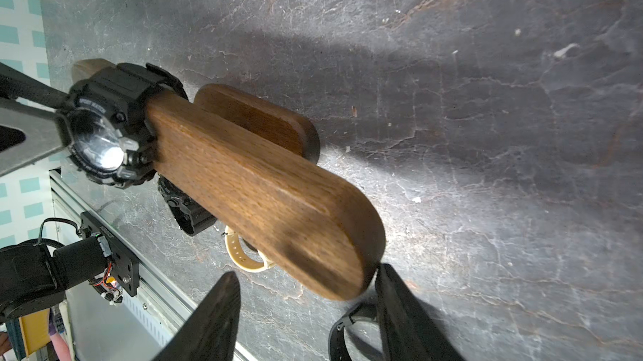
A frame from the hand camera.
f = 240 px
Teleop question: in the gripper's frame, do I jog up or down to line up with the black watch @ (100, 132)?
Up.
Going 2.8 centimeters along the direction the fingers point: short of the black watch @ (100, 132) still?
Yes.
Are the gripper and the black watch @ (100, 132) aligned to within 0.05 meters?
No.
